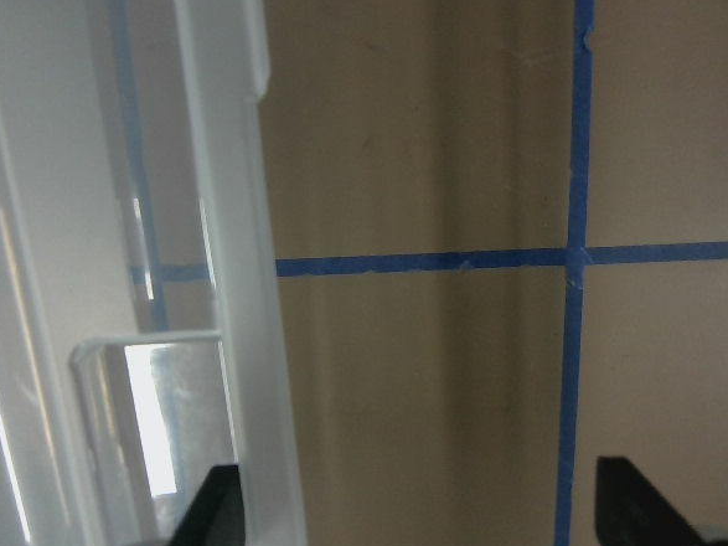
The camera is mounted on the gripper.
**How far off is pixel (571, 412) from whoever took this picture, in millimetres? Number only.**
344

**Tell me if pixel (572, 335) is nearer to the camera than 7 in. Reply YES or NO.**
NO

